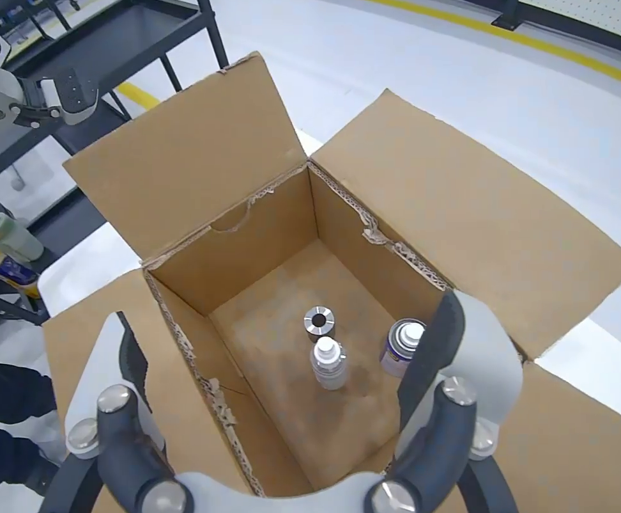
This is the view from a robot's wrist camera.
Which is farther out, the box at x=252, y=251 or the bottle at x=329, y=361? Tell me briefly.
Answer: The box is further.
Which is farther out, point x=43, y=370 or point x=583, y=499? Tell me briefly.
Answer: Point x=43, y=370 is further.
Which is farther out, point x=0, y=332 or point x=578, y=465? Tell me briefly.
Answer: Point x=0, y=332 is further.
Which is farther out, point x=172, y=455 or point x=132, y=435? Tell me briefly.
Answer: Point x=172, y=455 is further.
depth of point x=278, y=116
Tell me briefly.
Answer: I'd estimate 13.9 inches.
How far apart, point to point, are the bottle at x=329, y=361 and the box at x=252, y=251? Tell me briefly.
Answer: That's roughly 7.6 inches.
